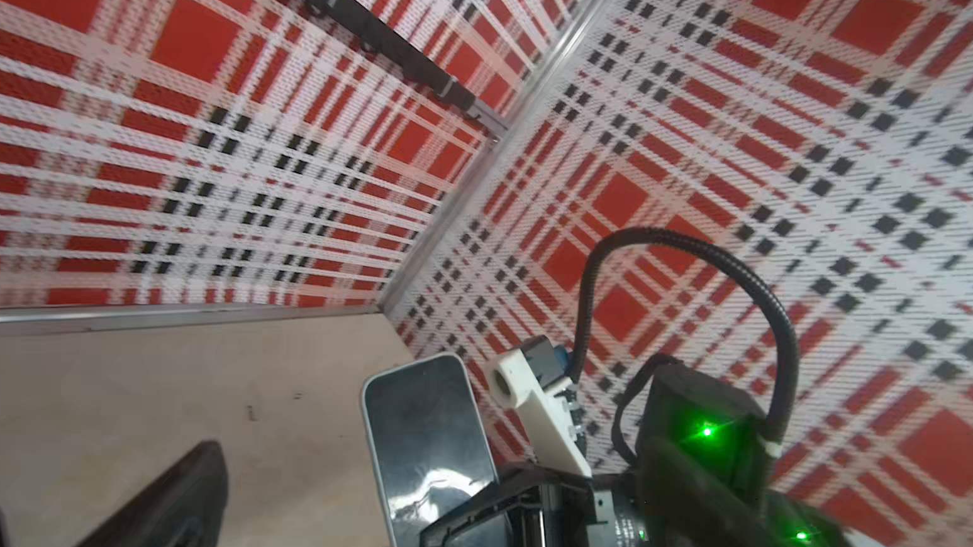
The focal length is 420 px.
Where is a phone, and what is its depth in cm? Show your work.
Location: (433, 466)
Opposite edges: (380, 500), (496, 474)
Apparent size = sqrt((496 - 380)^2 + (500 - 474)^2) = 119 px
True size ≈ 7.7 cm
Distance from the camera = focal length * true size / apparent size = 420 * 7.7 / 119 = 27.2 cm
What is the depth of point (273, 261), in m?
0.72
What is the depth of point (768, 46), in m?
0.64
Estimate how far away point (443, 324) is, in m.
0.91
